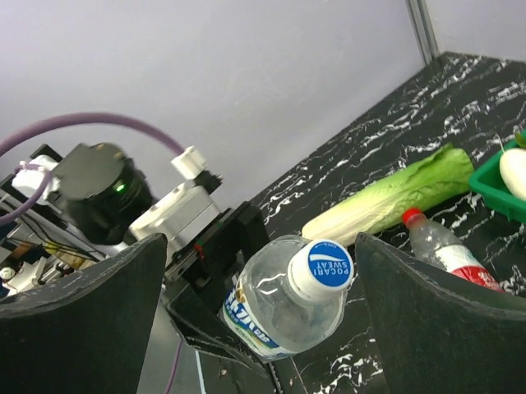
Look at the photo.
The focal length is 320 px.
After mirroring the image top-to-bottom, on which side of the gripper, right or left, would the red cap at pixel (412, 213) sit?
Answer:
right
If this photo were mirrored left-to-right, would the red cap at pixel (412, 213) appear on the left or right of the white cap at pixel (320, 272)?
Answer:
left
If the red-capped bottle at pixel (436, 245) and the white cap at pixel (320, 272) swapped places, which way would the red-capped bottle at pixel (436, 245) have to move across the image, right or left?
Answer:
left
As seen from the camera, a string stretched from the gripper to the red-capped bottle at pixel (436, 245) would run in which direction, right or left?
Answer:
right
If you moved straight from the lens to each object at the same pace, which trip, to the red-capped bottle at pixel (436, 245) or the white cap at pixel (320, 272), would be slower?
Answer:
the red-capped bottle
